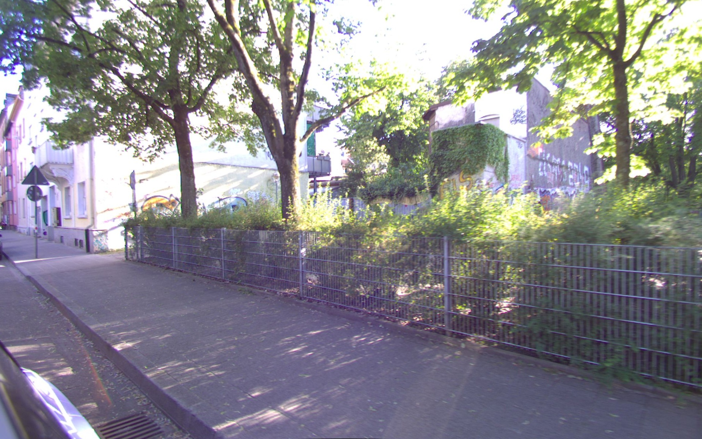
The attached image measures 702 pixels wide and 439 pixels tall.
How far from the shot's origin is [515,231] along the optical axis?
12.9 feet

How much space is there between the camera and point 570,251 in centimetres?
339

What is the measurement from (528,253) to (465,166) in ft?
39.6

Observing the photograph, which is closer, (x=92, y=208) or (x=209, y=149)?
(x=92, y=208)

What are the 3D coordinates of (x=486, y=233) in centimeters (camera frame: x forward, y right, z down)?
(410, 158, 17)

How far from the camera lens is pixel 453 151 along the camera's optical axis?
1536cm

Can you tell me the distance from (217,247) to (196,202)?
285cm

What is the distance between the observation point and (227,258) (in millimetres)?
7410

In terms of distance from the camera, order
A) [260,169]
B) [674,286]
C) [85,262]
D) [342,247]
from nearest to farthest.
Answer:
[674,286], [342,247], [85,262], [260,169]

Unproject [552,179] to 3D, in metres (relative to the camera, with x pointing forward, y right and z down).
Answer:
(21.69, 12.32, -2.24)

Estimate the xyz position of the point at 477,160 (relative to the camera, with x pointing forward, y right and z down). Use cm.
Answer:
(1489, 539, -231)

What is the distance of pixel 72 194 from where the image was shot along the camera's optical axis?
696 inches

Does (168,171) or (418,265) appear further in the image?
(168,171)

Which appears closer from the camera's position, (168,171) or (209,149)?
(168,171)

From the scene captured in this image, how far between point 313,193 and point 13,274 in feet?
35.0

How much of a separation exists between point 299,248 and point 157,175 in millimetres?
12918

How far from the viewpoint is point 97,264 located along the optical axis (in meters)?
11.4

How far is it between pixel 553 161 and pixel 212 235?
21107 millimetres

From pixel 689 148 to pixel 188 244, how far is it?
48909 millimetres

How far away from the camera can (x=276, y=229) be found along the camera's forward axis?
7210 millimetres

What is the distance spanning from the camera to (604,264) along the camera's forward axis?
10.3 feet

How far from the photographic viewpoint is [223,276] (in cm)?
749

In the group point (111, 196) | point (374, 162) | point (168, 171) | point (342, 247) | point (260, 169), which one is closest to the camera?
point (342, 247)
